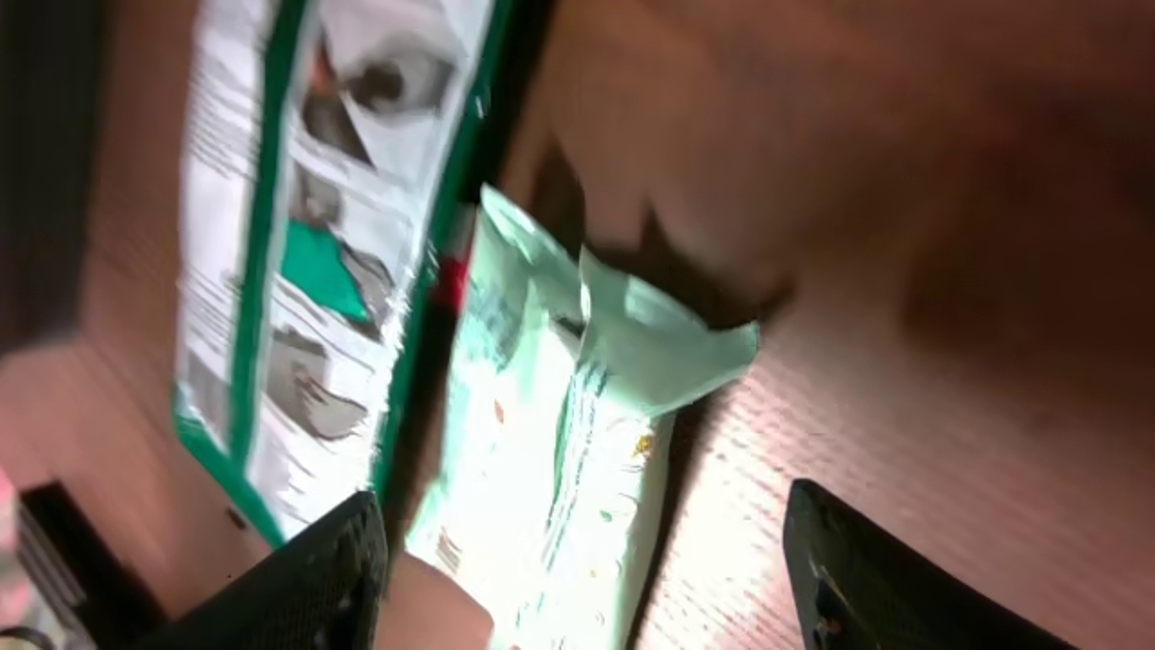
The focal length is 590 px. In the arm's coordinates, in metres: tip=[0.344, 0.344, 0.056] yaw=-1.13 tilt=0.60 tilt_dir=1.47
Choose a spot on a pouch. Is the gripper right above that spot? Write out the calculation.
Pouch: at (562, 472)
Where the gripper would land: (654, 469)
Gap right in the picture ≈ -0.024 m
Gap up in the picture ≈ -0.005 m
Picture right, in the arm's axes = (cos(yaw), sin(yaw)) = (cos(-1.13), sin(-1.13)) = (0.427, -0.904)
Picture up, in the arm's axes = (-sin(yaw), cos(yaw)) = (0.904, 0.427)
Move = gap right × picture right + gap up × picture up = -0.024 × (0.427, -0.904) + (-0.005) × (0.904, 0.427) = (-0.015, 0.020) m
Goal = tip + move = (0.344, 0.344) + (-0.015, 0.020) = (0.329, 0.364) m
Distance to move = √((-0.015)² + 0.020²) = 0.025 m
Lined up (within 0.02 m)? 0.025 ≥ 0.02, so no
